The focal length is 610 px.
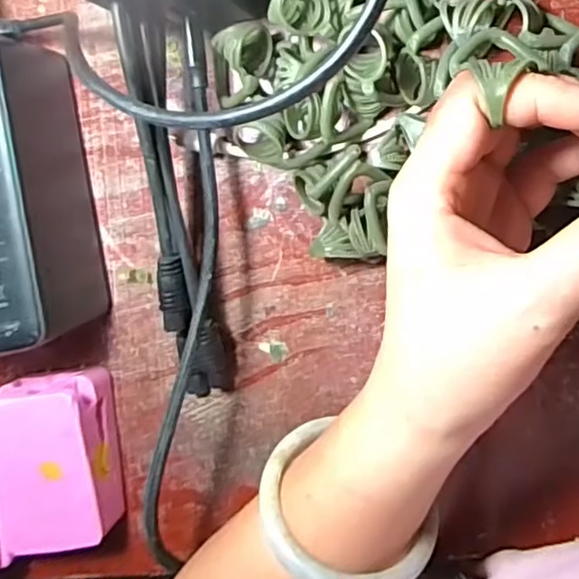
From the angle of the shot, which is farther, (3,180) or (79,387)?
(79,387)

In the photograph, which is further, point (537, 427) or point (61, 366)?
point (61, 366)

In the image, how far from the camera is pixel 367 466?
0.730 ft

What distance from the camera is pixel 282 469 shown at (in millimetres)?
266

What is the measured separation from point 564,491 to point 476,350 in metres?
0.14

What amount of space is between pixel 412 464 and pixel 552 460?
110 millimetres

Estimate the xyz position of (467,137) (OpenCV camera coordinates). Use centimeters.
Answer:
(5.5, -4.7, 17.8)

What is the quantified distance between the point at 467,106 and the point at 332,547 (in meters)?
0.16

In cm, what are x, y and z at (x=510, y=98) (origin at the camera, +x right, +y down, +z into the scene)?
(6.8, -5.8, 17.2)

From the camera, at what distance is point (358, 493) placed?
0.742ft

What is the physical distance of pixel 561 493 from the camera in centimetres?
28.6

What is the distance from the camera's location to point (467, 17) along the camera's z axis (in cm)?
22.3

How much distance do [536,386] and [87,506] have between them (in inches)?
8.01

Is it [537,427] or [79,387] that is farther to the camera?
[79,387]

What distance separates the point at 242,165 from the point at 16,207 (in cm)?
9.1

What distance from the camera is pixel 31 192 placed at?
280 millimetres

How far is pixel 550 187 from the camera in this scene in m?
0.22

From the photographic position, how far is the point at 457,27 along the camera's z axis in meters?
0.23

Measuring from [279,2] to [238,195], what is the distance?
96 mm

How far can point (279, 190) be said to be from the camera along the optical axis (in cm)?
29.2

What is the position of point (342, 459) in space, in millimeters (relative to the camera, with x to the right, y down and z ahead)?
(22, 55, 231)
